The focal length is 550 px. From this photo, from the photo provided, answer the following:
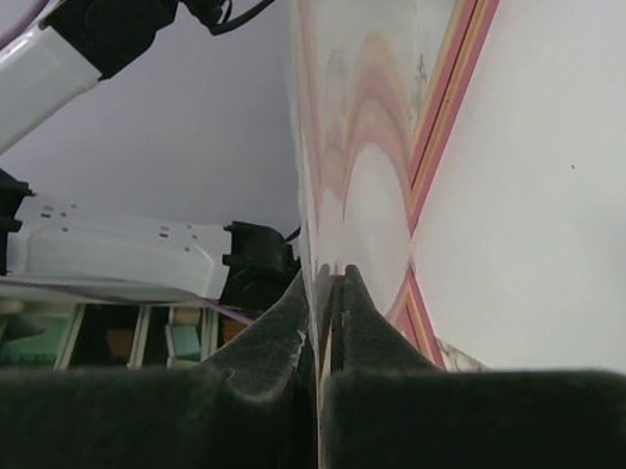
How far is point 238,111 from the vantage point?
797 millimetres

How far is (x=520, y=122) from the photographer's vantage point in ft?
1.010

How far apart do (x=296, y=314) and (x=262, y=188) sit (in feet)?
2.574

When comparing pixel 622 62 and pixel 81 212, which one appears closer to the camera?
pixel 622 62

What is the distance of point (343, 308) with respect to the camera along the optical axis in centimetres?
10.8

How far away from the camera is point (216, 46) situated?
73.6cm

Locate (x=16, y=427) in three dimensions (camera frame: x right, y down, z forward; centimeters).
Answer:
(-1.7, 1.1, 3.4)

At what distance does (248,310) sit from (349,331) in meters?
0.497

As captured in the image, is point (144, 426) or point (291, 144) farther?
point (291, 144)

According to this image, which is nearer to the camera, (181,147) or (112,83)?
(112,83)

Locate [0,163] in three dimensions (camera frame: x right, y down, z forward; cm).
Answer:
(-44.1, -10.2, 80.8)

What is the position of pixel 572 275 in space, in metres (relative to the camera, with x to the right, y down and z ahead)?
(0.125, 0.020, 0.256)

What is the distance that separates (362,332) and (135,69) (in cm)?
73.4

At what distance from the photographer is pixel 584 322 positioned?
0.245 m

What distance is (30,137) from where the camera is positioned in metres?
0.787

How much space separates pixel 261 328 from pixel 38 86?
398 mm

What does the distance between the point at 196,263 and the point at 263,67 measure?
1.099 ft

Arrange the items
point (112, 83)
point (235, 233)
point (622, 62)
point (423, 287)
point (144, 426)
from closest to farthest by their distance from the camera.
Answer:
point (144, 426), point (622, 62), point (423, 287), point (235, 233), point (112, 83)

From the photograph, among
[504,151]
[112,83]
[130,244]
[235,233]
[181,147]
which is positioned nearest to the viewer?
[504,151]

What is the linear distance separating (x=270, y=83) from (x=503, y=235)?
1.741 ft

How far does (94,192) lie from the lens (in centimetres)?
85.0

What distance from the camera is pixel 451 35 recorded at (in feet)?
1.211

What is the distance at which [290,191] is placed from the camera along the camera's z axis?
2.917 feet
